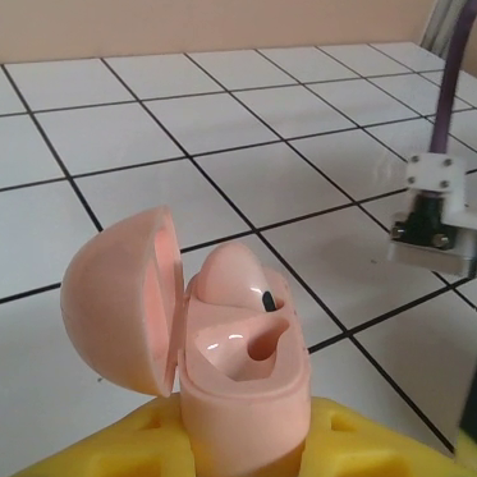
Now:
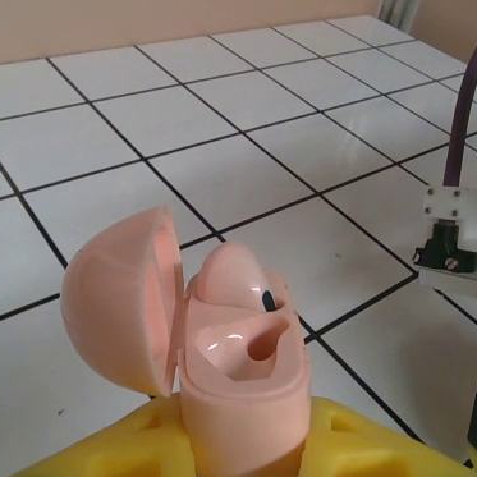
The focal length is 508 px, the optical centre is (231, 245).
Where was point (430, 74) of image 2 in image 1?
[470, 102]
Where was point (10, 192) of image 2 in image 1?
[62, 176]
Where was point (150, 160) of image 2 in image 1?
[195, 158]
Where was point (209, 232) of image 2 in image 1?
[248, 228]
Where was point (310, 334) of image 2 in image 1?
[342, 332]
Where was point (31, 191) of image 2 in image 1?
[81, 176]
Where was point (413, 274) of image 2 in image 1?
[446, 284]
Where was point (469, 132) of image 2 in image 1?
out of view
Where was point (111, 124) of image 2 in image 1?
[160, 123]
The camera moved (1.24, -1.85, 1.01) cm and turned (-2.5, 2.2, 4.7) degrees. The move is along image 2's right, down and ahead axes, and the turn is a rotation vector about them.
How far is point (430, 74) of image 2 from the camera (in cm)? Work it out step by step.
Match in image 1: (470, 102)
Lens distortion: small
Corrected for the turn = (470, 102) rotated by (2.5, -2.2, -4.7) degrees = (436, 62)
Shift in y = 62 - 74 = -12 px
Pixels from centre = 62 - 245 = -183 px
Depth = (focal length * move down - pixels from centre * move ahead) / shift = (508 * (-1.85) - (-183) * 1.01) / (-12) = (-939.8 - (-184.83)) / (-12) = -754.97 / (-12) = 62.9 cm
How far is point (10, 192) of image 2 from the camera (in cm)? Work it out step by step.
Match in image 1: (62, 176)
Lens distortion: small
Corrected for the turn = (62, 176) rotated by (2.5, -2.2, -4.7) degrees = (33, 167)
Shift in y = 167 - 192 = -25 px
Pixels from centre = 167 - 245 = -78 px
Depth = (focal length * move down - pixels from centre * move ahead) / shift = (508 * (-1.85) - (-78) * 1.01) / (-25) = (-939.8 - (-78.78)) / (-25) = -861.02 / (-25) = 34.4 cm
